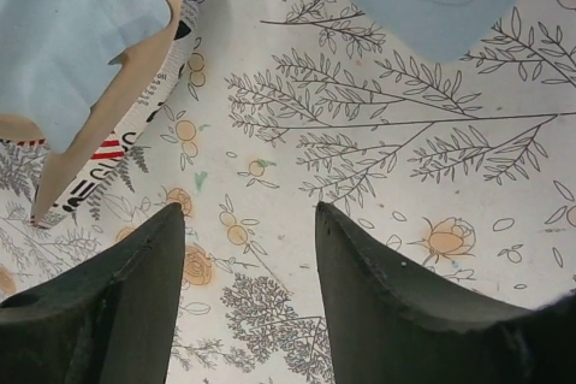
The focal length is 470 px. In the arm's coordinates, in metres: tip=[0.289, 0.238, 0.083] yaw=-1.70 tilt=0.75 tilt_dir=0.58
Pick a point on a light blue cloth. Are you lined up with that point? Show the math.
Light blue cloth: at (81, 0)
Spot straight below the gripper: (331, 156)
Error right in the image ≈ -0.121 m
Error up in the image ≈ 0.066 m
Image right, in the arm's axes = (cos(yaw), sin(yaw)) = (cos(-1.70), sin(-1.70)) = (-0.129, -0.992)
Image up, in the arm's axes = (-sin(yaw), cos(yaw)) = (0.992, -0.129)
Move = error right × image right + error up × image up = -0.121 × (-0.129, -0.992) + 0.066 × (0.992, -0.129) = (0.081, 0.112) m
Goal = tip + move = (0.289, 0.238) + (0.081, 0.112) = (0.370, 0.350) m
Length of the move = √(0.081² + 0.112²) = 0.138 m
Lined up (within 0.02 m)? 0.138 ≥ 0.02, so no
